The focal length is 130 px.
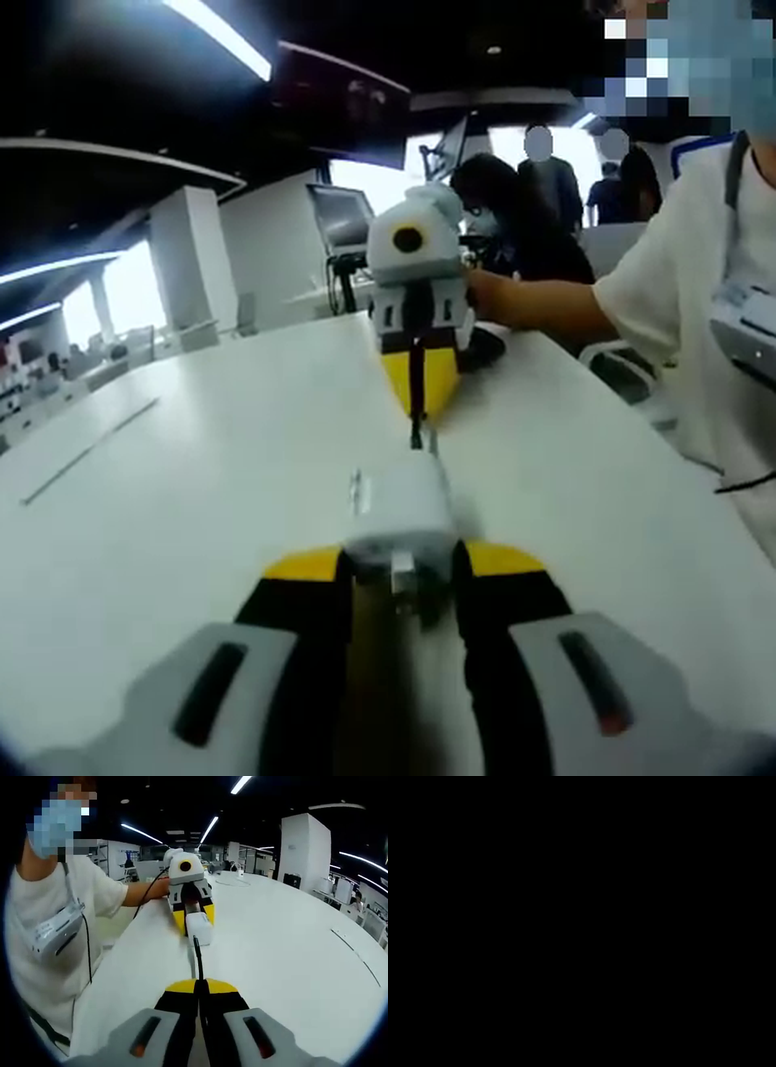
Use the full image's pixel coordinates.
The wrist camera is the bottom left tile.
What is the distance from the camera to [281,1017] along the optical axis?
0.084 metres

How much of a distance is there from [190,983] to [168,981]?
1.77 inches

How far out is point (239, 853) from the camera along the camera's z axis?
5395mm

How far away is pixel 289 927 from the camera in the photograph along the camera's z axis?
0.262m

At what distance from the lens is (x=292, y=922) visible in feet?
0.946

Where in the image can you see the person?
[54, 928]

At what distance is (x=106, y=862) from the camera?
3.850 metres

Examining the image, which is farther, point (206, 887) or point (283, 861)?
point (283, 861)

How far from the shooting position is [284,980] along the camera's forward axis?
12.8 cm

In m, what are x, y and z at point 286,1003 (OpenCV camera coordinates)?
(0.096, 0.090, 0.098)

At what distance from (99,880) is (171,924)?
0.912 ft

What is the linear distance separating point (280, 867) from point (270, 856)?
2972 mm

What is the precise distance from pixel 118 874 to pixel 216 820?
4842 millimetres

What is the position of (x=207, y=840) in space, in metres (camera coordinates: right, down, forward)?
(0.337, -4.113, 5.362)

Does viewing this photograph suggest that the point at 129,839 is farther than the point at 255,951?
Yes

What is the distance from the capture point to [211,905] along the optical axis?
23.9cm

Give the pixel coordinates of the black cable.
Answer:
[198, 958]

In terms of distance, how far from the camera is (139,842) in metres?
5.187
